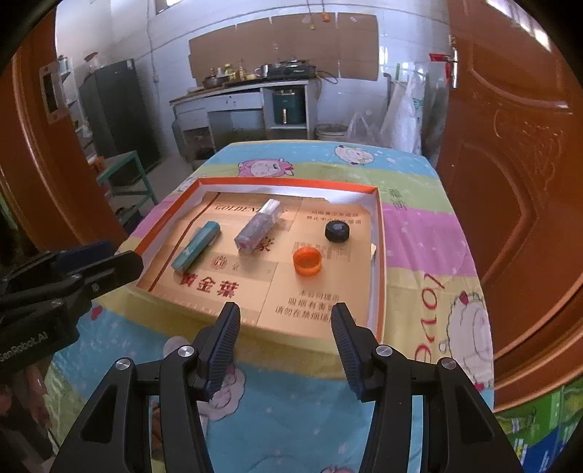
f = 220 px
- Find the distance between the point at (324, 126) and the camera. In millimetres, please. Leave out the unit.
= 1704
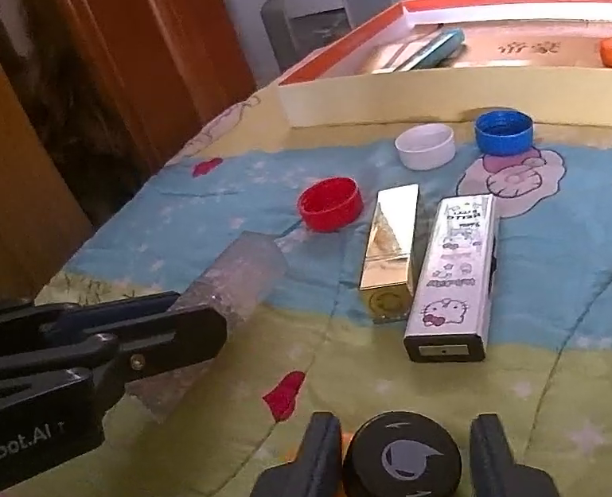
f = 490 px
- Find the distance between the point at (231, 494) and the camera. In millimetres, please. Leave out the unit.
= 139
